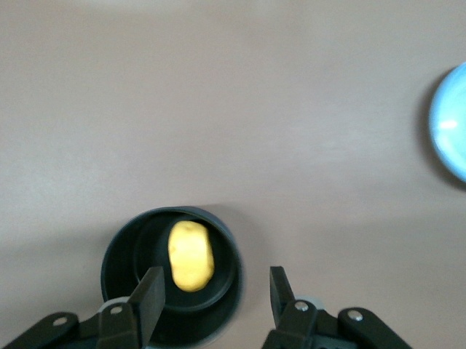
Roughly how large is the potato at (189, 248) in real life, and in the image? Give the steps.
Physical size ≈ 9.4 cm
Opposite edges: (185, 221), (196, 290)
Size in pixels = sqrt((196 - 185)^2 + (290 - 221)^2) = 70 px
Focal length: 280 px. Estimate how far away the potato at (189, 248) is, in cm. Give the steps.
Distance from the camera = focal length * physical size / size in pixels = 280 * 9.4 / 70 = 37.6 cm
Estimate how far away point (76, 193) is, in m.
0.421
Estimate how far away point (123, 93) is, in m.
0.423
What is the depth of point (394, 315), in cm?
41.5
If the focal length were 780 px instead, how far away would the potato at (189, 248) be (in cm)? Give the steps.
Distance from the camera = focal length * physical size / size in pixels = 780 * 9.4 / 70 = 104.7 cm
